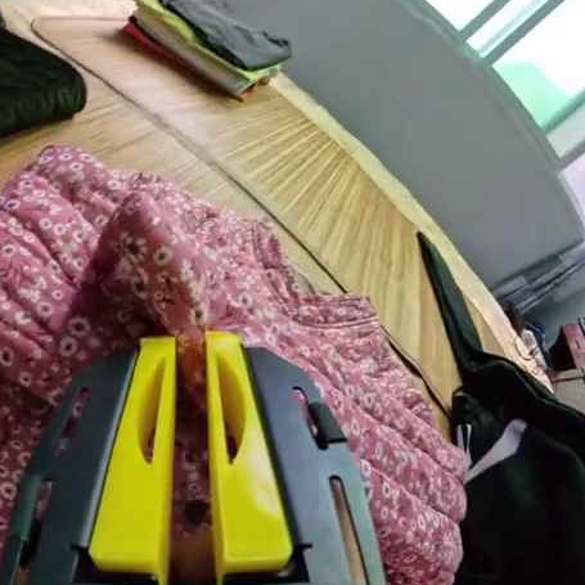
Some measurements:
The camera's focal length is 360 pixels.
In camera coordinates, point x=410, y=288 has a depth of 727 mm.
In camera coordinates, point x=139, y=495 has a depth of 59 mm.
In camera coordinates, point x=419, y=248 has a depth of 925 mm.
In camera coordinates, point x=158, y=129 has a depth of 450 mm.
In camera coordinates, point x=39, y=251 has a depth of 165 mm.
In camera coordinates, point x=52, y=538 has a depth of 45 mm.
